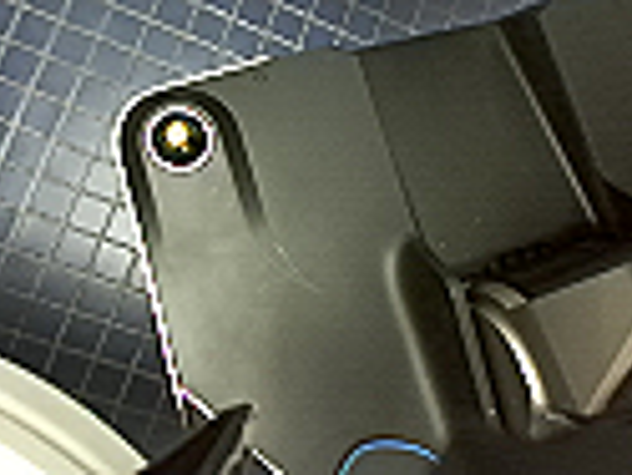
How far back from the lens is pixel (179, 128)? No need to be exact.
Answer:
14 in.
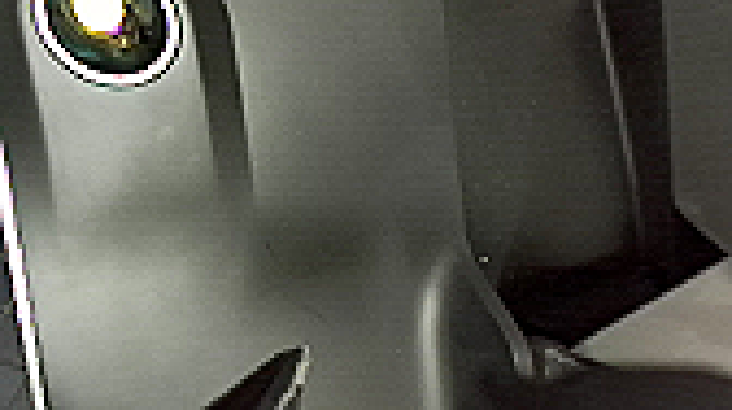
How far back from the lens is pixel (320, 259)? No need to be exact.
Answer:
8 in.
